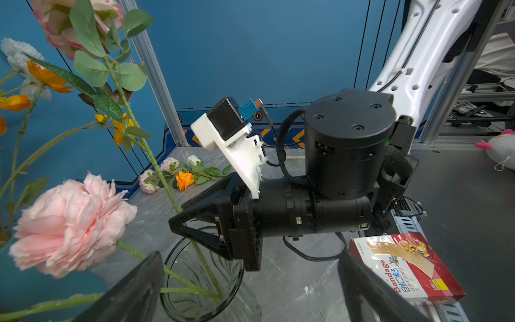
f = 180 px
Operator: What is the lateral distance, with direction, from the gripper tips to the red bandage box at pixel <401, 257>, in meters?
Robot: I'd say 0.287 m to the right.
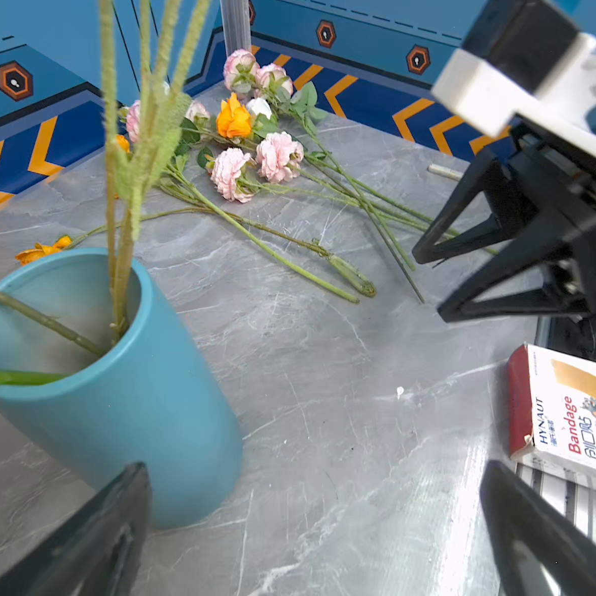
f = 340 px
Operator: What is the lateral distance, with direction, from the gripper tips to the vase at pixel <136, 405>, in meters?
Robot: I'd say 0.076 m to the left.
